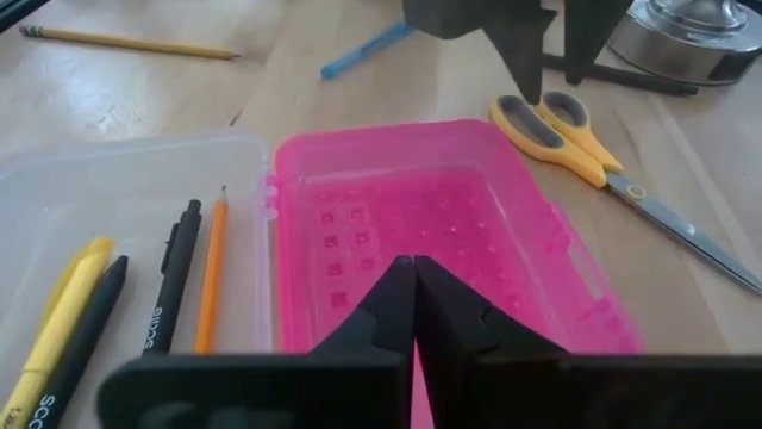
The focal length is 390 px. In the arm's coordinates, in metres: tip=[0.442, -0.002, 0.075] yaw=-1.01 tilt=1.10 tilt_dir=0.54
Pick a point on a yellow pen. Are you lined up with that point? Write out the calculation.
Yellow pen: pixel (54, 311)
Going straight down, the gripper lands at: (396, 376)
Offset right in the image ≈ -0.149 m
Offset up in the image ≈ 0.019 m
Image right, in the arm's axes = (cos(yaw), sin(yaw)) = (cos(-1.01), sin(-1.01)) = (0.532, -0.847)
Image up, in the arm's axes = (-sin(yaw), cos(yaw)) = (0.847, 0.532)
Move = offset right · image right + offset up · image up = -0.149 · (0.532, -0.847) + 0.019 · (0.847, 0.532) = (-0.063, 0.136) m
New position = tip + move = (0.442, -0.002) + (-0.063, 0.136) = (0.379, 0.134) m
Length of the move = √((-0.063)² + 0.136²) = 0.150 m
Lined up (within 0.02 m)? 0.150 ≥ 0.02, so no
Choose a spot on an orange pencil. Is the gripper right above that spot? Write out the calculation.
Orange pencil: pixel (213, 268)
Going straight down, the gripper lands at: (396, 376)
Offset right in the image ≈ -0.090 m
Offset up in the image ≈ 0.047 m
Image right, in the arm's axes = (cos(yaw), sin(yaw)) = (cos(-1.01), sin(-1.01)) = (0.532, -0.847)
Image up, in the arm's axes = (-sin(yaw), cos(yaw)) = (0.847, 0.532)
Move = offset right · image right + offset up · image up = -0.090 · (0.532, -0.847) + 0.047 · (0.847, 0.532) = (-0.008, 0.101) m
New position = tip + move = (0.442, -0.002) + (-0.008, 0.101) = (0.434, 0.099) m
Length of the move = √((-0.008)² + 0.101²) = 0.101 m
Lined up (within 0.02 m)? 0.101 ≥ 0.02, so no
